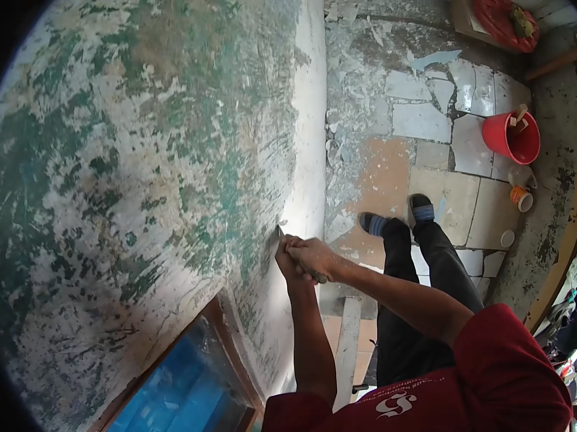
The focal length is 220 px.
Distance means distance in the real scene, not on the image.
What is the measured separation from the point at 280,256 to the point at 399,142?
845 millimetres

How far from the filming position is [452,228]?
954 mm

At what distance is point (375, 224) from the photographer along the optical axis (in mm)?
1046

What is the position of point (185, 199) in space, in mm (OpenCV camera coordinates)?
(-124, -21, 245)

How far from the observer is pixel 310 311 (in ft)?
1.359

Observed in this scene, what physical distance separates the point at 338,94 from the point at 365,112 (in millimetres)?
157

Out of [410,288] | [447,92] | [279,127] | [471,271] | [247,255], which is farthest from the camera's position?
[471,271]

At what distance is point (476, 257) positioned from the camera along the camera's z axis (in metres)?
0.957

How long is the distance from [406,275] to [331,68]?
1.000 m

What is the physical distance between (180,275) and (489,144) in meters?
1.352

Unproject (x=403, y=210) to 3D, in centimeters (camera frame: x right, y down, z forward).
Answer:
(58.6, -2.9, 102.6)

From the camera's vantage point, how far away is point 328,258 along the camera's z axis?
362mm

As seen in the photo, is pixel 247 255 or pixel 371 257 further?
pixel 371 257

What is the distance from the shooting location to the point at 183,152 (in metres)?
0.231

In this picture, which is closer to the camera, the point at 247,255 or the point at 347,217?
the point at 247,255

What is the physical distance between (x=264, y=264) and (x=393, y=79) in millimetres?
1010

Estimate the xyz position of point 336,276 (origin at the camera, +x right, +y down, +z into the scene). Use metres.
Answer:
(0.079, 0.101, 0.356)

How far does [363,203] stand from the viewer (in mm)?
1087

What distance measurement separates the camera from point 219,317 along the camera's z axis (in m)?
0.344

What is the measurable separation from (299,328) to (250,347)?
0.396 ft

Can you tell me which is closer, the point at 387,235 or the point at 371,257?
the point at 387,235

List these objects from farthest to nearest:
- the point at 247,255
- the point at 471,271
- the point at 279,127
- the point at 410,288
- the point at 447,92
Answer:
the point at 471,271
the point at 447,92
the point at 279,127
the point at 247,255
the point at 410,288

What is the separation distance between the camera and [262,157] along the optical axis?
423mm
